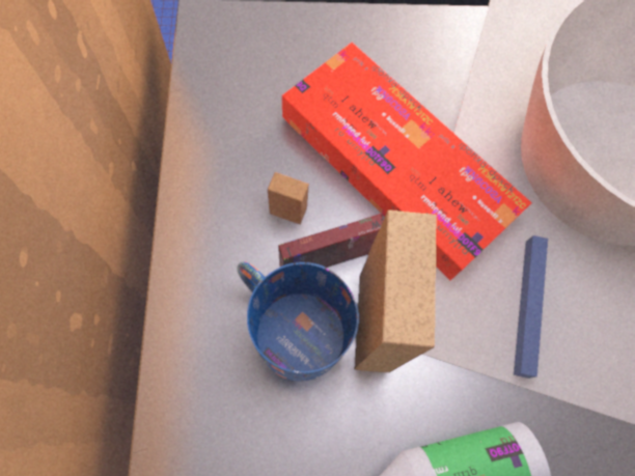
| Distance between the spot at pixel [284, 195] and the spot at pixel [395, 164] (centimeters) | 11 |
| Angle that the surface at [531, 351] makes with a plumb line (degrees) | 90 |
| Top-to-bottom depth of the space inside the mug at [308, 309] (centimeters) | 9 |
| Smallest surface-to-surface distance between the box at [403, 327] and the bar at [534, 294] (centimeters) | 11 |
